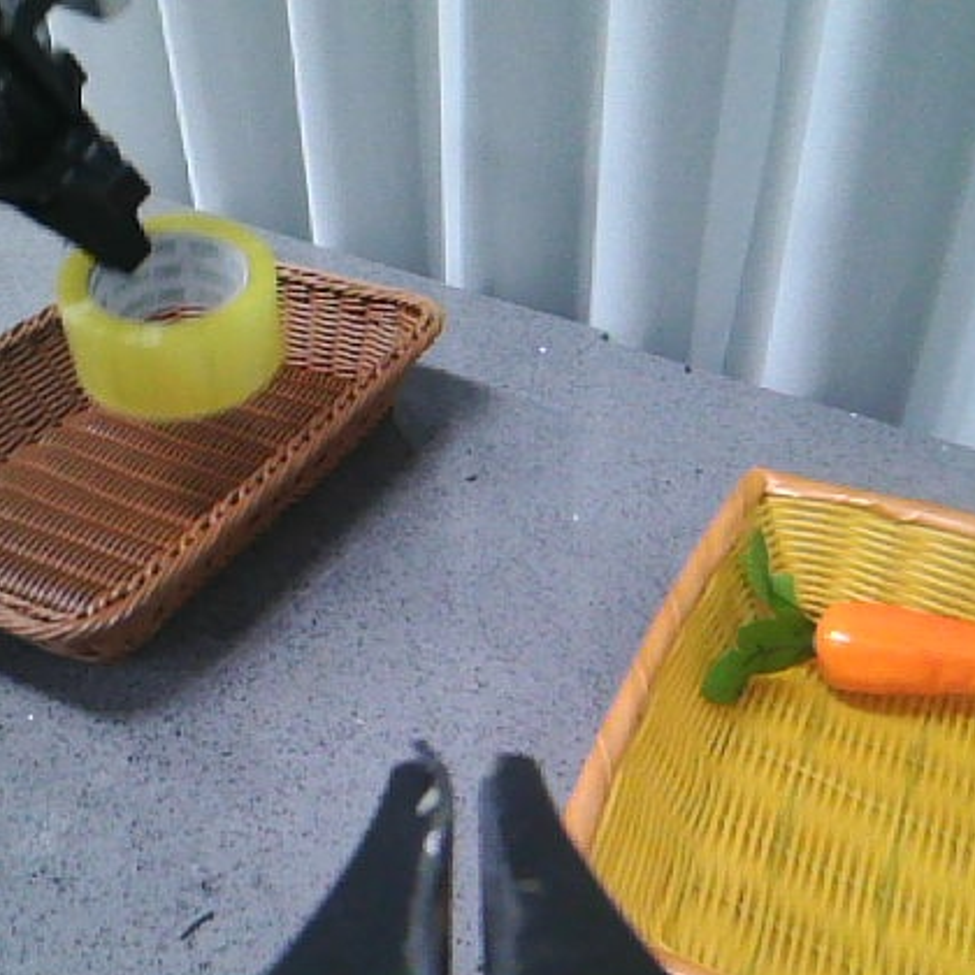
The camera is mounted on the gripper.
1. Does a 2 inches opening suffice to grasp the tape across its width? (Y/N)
N
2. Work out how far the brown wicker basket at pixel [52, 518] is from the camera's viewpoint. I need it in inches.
25.5 inches
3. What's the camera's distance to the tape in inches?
22.0 inches
